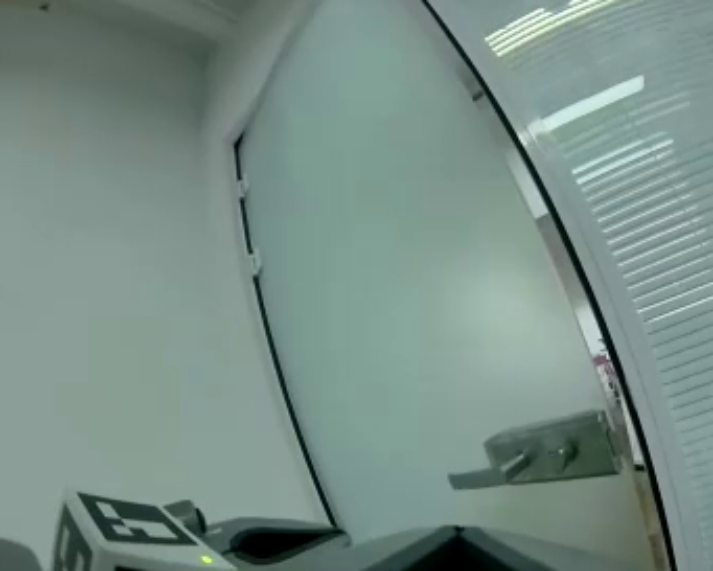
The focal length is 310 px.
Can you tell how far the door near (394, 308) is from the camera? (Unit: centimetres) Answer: 69.9 cm
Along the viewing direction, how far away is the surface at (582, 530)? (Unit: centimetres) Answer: 35.2 cm
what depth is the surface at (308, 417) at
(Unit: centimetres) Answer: 85.3 cm
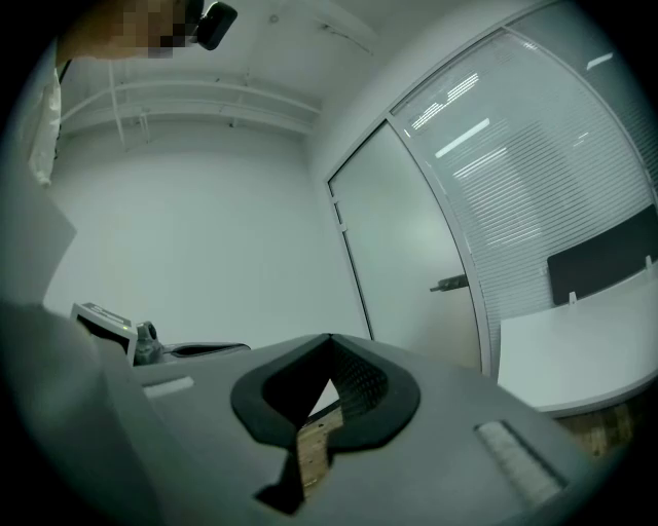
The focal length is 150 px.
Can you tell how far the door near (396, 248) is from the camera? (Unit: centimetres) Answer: 102.7 cm
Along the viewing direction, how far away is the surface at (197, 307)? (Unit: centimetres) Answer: 88.6 cm
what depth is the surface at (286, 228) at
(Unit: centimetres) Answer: 144.4 cm
